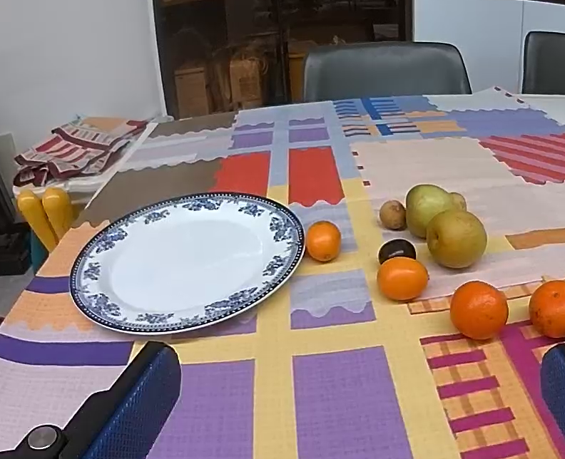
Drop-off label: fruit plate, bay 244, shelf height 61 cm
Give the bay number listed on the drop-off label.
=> Bay 244
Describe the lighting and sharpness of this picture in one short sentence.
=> The scene is evenly lit and fairly clear, though a little soft in detail.
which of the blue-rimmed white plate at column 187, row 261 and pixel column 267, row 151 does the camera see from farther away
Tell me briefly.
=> Probably pixel column 267, row 151.
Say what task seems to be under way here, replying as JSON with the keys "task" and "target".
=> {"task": "putting fruit on a plate", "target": "plate"}
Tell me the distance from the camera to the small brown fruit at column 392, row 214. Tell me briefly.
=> Close to 39.0 cm.
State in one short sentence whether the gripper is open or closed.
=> The gripper is open, with its two fingers wide apart.
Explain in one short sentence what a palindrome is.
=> A palindrome is a word or phrase that reads the same forwards and backwards.
